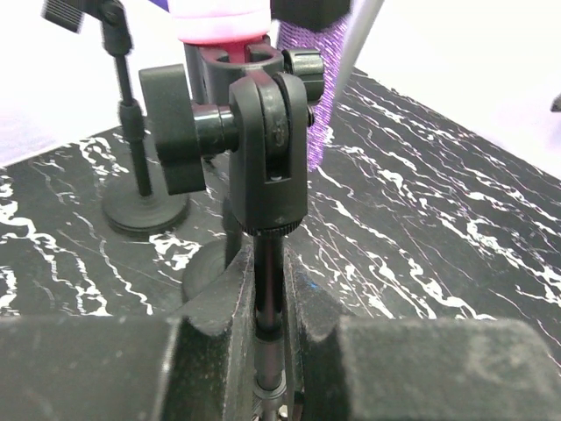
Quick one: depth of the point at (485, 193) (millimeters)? about 561 millimeters
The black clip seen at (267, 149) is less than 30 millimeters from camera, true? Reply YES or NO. NO
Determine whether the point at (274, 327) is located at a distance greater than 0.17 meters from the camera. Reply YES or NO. NO
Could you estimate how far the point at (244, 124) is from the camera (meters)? about 0.071 meters
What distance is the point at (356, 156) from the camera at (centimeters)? about 57.7 centimeters
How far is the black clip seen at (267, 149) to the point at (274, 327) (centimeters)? about 7.6 centimeters
